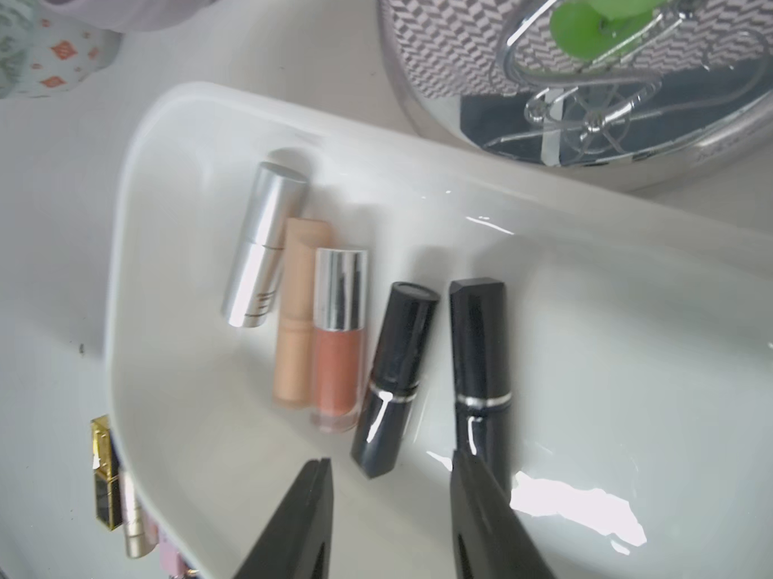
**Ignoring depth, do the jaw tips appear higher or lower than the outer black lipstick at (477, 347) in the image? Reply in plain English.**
In the image, the jaw tips appear lower than the outer black lipstick at (477, 347).

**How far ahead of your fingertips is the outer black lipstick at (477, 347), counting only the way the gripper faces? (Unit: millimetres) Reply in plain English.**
The forward distance from the fingertips along the gripper's pointing direction to the outer black lipstick at (477, 347) is 38 millimetres.

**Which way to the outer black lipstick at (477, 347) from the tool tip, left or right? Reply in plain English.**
With respect to the fingers, the outer black lipstick at (477, 347) is located on the right.

